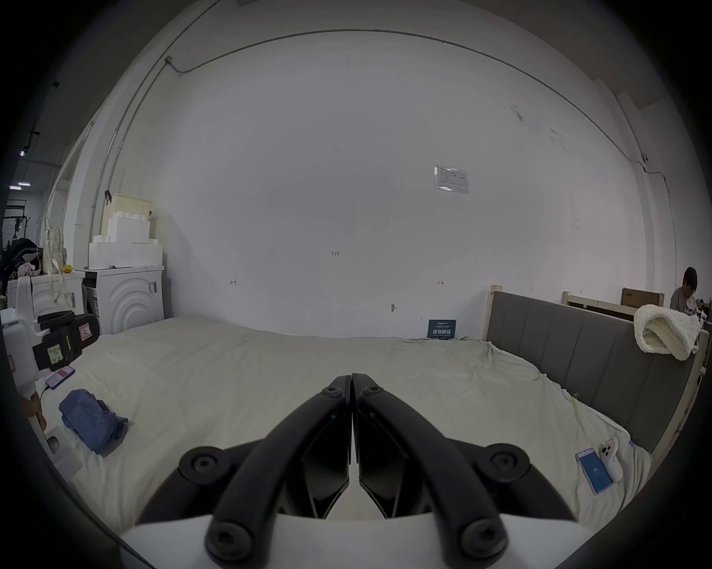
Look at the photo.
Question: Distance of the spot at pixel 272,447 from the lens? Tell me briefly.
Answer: It's 49 mm away.

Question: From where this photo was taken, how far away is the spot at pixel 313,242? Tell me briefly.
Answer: 1131 mm.

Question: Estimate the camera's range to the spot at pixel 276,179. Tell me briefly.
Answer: The depth is 1098 mm.

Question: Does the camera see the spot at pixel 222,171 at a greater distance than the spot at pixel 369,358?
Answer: yep

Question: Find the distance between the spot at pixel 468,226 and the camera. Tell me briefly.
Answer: Close to 1102 mm.

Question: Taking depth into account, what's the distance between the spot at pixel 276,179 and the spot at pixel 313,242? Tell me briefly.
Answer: It's about 468 mm.

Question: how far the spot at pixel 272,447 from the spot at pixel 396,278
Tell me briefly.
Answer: Somewhere around 1122 mm.

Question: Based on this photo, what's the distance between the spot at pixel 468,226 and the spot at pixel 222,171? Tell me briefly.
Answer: It comes to 1612 mm.

